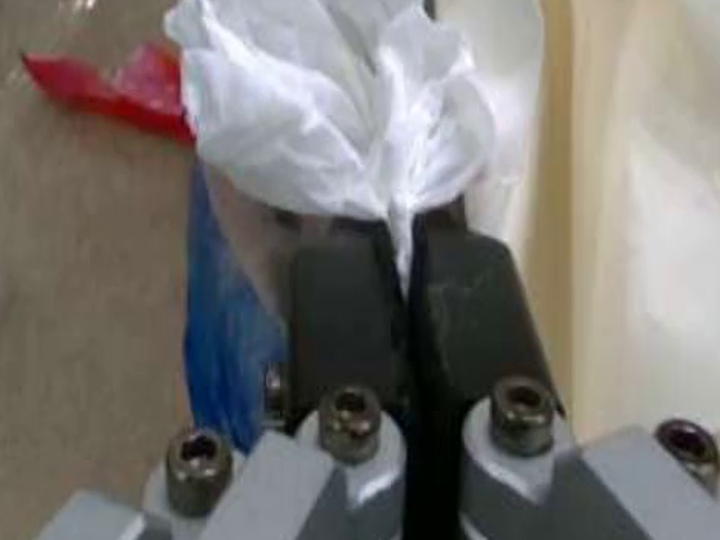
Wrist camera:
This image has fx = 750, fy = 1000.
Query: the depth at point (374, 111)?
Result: about 13.4 centimetres
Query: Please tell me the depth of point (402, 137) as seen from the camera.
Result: about 13.2 centimetres
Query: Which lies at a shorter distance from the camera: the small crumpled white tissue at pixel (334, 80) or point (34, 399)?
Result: the small crumpled white tissue at pixel (334, 80)
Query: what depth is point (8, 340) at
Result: about 59.7 centimetres
